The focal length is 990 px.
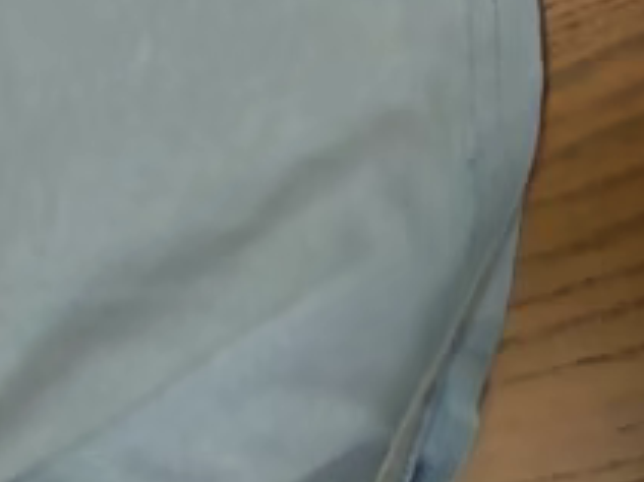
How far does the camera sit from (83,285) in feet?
0.945

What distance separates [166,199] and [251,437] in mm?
73

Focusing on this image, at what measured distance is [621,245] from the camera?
251 mm

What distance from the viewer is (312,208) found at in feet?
0.873

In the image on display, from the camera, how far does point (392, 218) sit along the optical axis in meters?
0.262

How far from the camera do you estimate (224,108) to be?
264mm

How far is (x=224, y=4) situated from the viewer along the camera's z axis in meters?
0.256

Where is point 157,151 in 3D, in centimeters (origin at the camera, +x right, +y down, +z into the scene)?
(-4.6, -2.5, 27.2)

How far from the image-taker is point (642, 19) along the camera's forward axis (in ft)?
0.777

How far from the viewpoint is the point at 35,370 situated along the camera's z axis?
30.0 cm

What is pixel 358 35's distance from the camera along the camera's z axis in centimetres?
25.1

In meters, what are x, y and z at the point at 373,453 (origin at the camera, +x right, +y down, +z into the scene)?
(0.013, 0.058, 0.281)

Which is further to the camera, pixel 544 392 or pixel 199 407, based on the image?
pixel 199 407

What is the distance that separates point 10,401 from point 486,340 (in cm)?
14.7

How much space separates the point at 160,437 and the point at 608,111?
0.498 ft

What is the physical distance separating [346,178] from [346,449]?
0.077 meters

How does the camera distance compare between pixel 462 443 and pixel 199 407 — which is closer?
pixel 462 443

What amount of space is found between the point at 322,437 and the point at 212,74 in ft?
0.343

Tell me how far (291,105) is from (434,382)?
80 millimetres

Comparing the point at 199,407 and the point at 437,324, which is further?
the point at 199,407

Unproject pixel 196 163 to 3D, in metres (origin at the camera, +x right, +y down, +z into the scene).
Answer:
(-0.035, -0.021, 0.270)
